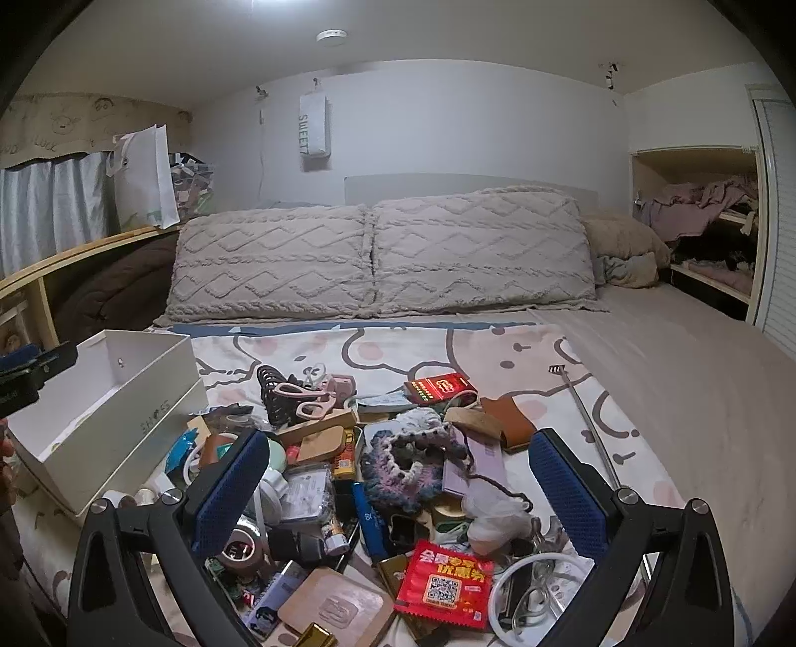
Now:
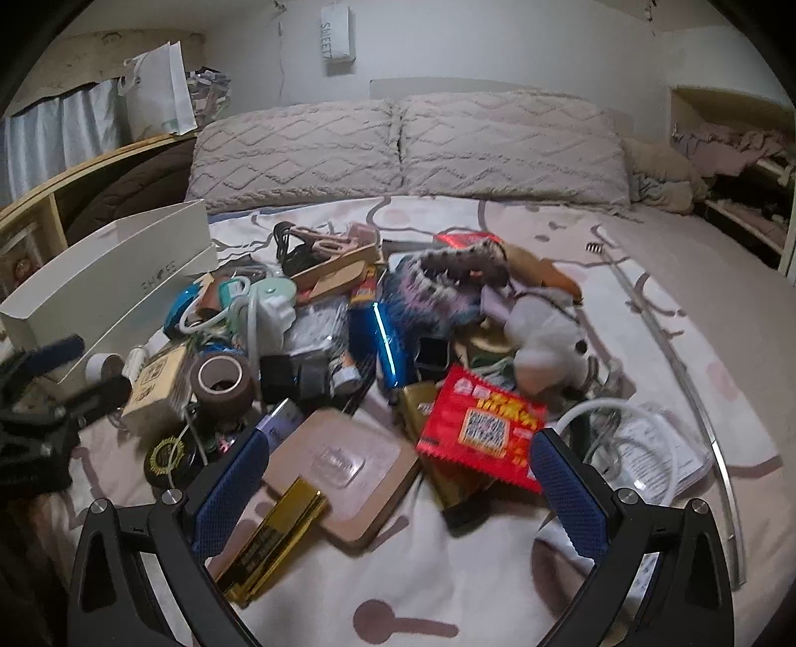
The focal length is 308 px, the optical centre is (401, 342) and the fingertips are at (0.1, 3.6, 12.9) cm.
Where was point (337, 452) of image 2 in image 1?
[337, 604]
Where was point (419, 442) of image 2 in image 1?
[395, 602]
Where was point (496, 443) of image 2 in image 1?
[450, 599]
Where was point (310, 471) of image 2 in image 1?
[318, 617]
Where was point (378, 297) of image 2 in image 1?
[357, 472]
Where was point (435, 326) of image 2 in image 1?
[405, 504]
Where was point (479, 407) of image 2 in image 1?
[438, 573]
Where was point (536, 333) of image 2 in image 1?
[484, 515]
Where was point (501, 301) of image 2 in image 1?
[460, 473]
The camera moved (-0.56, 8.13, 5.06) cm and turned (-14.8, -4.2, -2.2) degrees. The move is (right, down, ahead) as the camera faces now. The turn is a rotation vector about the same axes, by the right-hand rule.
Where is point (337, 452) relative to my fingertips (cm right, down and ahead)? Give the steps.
Match in image 1: (337, 604)
Lens distortion: too large to triangulate
Estimated depth ≈ 15.6 cm
Right of the camera ≈ -3.4 cm
Down from the camera ≈ 5.9 cm
From the fingertips = (right, down, depth) − fingertips = (-3.4, 5.9, 15.6) − (0.1, 3.6, 12.9) = (-3.5, 2.3, 2.7) cm
Would closing now pinch that exact spot? no
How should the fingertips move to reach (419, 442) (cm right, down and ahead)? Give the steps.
Match in image 1: (395, 602)
Lens distortion: too large to triangulate
Estimated depth ≈ 13.1 cm
Right of the camera ≈ 0.8 cm
Down from the camera ≈ 4.4 cm
From the fingertips = (right, down, depth) − fingertips = (0.8, 4.4, 13.1) − (0.1, 3.6, 12.9) = (0.7, 0.8, 0.2) cm
Would closing now pinch that exact spot? yes
